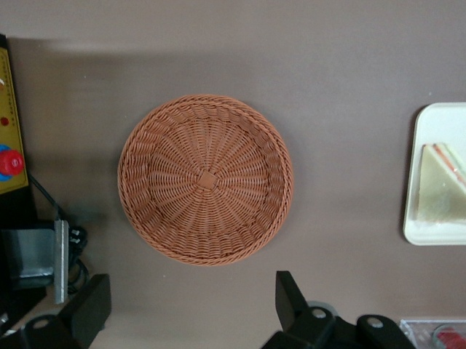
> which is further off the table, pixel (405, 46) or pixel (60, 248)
Pixel (60, 248) is higher.
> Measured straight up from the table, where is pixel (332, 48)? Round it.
It's 0.00 meters up.
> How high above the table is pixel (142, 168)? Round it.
It's 0.03 meters up.
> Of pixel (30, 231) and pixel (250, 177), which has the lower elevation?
Pixel (250, 177) is lower.
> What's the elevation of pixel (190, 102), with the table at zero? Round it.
It's 0.06 meters up.
